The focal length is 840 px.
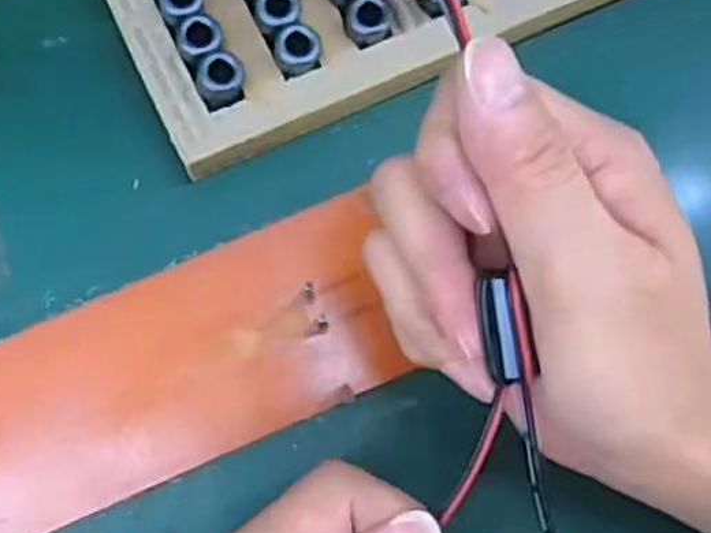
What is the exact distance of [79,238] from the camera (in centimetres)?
32.2

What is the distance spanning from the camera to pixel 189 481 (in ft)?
1.013

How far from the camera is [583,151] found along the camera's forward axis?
21.8cm

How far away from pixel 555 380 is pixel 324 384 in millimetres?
109

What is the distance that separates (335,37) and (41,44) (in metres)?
0.123

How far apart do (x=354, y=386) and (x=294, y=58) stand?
12.4 centimetres

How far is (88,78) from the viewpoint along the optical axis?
0.333 m

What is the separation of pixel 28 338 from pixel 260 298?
0.090m

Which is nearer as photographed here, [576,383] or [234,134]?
[576,383]

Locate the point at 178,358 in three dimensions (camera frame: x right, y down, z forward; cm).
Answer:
(-6.8, 3.5, 31.2)

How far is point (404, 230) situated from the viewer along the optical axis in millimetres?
239

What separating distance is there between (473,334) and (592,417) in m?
0.035

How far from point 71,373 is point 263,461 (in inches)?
3.10

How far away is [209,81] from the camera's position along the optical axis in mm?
304

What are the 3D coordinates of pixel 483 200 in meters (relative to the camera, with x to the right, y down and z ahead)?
(0.031, -0.017, 0.216)

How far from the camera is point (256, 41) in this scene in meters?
0.320

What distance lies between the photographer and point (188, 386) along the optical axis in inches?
12.21

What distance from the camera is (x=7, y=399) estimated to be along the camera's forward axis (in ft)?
0.991

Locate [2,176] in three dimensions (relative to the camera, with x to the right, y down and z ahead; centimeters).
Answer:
(-14.3, -3.6, 32.3)
